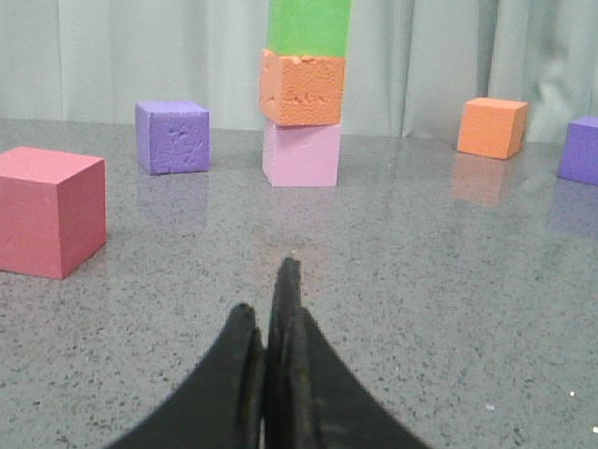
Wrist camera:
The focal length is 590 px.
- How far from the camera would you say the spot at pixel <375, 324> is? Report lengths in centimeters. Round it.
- Maybe 33 cm.
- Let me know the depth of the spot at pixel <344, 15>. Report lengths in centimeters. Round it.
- About 51 cm from the camera.
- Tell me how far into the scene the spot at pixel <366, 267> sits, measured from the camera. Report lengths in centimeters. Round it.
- The depth is 40 cm.
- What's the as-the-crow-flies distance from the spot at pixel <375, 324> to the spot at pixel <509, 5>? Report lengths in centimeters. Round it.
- That's roughly 57 cm.
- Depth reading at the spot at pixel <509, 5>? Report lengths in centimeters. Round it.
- 74 cm.
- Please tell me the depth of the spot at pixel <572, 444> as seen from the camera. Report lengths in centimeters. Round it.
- Maybe 25 cm.
